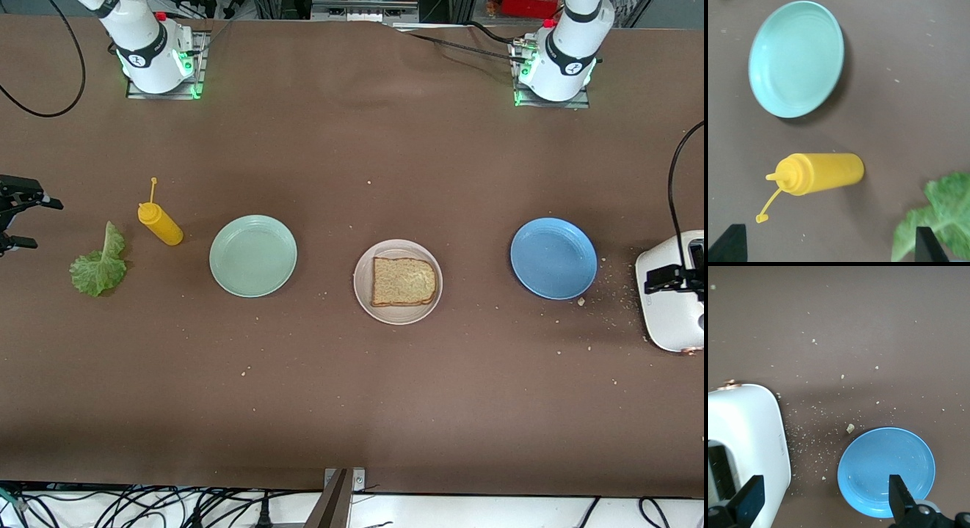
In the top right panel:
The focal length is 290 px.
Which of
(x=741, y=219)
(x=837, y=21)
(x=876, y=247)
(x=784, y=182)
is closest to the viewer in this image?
(x=784, y=182)

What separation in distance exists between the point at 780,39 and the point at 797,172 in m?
0.309

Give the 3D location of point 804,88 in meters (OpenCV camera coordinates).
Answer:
(-0.059, -0.073, 0.496)

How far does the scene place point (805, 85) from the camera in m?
0.494

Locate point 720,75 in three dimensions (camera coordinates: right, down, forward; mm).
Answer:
(-251, -118, 619)

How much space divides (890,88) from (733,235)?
32.8 centimetres

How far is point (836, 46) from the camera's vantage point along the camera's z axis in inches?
18.11

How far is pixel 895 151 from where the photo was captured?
0.410m

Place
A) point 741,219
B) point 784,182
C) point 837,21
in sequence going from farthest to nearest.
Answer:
1. point 741,219
2. point 837,21
3. point 784,182

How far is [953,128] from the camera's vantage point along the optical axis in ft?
1.215

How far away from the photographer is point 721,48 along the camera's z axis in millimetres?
621

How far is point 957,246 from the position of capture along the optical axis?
0.354 m

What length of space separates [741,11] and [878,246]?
1.710ft

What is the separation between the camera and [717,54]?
62.6 cm

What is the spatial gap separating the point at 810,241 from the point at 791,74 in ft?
0.942

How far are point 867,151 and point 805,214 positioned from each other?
0.516 ft

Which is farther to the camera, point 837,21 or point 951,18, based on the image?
point 837,21

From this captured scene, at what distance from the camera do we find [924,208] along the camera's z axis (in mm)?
384

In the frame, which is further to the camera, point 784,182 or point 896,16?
point 896,16

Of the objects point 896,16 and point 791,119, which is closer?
point 896,16

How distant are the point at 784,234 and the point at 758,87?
26.7 centimetres

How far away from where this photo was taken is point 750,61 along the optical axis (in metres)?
0.534

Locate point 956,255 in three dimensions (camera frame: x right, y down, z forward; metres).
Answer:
(0.149, 0.158, 0.358)
